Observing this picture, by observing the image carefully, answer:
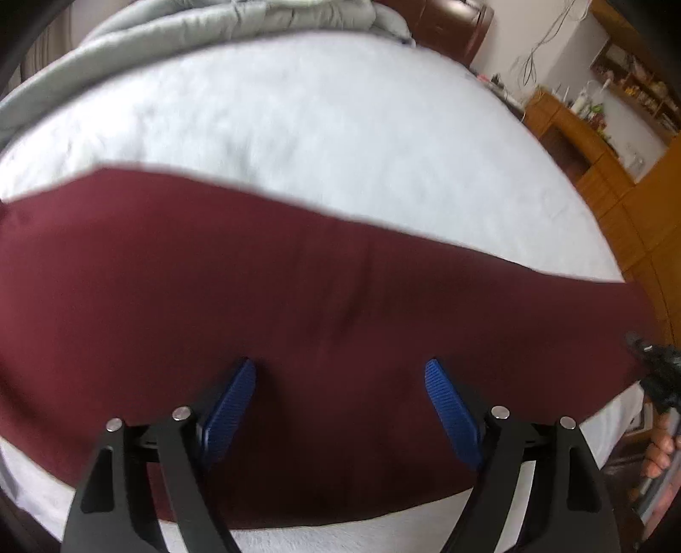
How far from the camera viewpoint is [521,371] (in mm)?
147

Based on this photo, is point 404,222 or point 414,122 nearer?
point 404,222

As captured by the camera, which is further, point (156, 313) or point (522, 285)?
point (522, 285)

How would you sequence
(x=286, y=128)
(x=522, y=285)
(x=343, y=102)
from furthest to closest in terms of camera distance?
(x=343, y=102) > (x=286, y=128) > (x=522, y=285)

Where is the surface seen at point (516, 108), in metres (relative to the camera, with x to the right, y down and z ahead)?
(1.298, -1.347, 1.236)

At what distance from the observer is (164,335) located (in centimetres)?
10.4

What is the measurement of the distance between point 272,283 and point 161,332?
63 mm

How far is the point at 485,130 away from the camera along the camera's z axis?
41.4cm

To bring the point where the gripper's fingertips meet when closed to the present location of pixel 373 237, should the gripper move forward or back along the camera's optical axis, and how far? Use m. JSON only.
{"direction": "forward", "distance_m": 0.026}

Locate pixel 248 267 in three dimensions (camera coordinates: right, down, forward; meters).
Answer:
(-0.047, -0.012, 0.129)

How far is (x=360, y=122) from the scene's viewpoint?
11.10 inches

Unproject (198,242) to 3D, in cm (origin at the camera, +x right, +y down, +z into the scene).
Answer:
(-7.8, -2.7, 12.8)

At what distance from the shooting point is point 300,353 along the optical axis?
0.398 feet

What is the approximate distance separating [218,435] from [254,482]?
0.05 m

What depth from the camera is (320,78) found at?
1.176ft

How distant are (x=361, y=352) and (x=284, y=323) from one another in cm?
4.1

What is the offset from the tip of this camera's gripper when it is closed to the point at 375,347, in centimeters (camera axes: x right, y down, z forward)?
(1.8, -0.6, 0.0)

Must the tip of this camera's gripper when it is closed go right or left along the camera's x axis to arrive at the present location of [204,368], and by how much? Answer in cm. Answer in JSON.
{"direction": "left", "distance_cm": 6.1}

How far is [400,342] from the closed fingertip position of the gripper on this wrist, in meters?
0.03

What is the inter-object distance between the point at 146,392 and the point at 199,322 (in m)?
0.04

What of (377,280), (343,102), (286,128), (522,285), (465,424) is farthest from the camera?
(343,102)

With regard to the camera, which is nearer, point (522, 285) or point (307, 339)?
point (307, 339)

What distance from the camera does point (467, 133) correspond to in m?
0.36

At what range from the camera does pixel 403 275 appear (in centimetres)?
14.9

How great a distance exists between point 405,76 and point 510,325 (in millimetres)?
670

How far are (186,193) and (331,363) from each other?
0.456 feet

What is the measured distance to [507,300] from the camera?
16.8cm
